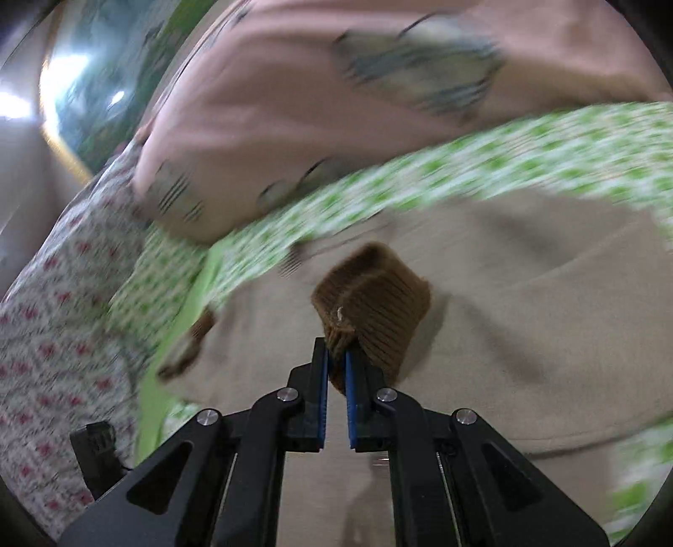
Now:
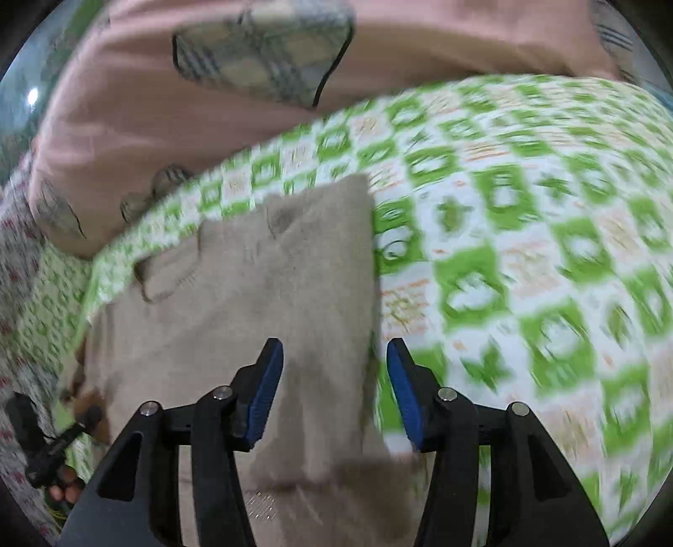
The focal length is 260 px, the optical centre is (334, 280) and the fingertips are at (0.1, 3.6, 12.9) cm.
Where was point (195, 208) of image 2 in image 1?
[359, 199]
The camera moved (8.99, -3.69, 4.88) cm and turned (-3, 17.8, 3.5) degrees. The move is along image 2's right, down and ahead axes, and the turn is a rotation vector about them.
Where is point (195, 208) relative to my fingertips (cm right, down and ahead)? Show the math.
In image 1: (359, 199)
Lens distortion: too large to triangulate
Depth ~ 26.1 cm
Right of the camera ~ -16.0 cm
Down from the camera ~ -8.3 cm
Offset = (right, down, depth) - fingertips = (-16.0, -8.3, 26.1) - (0.1, 3.6, 12.9) = (-16.1, -11.9, 13.2) cm
If I closed now, would that point be between the fingertips? no
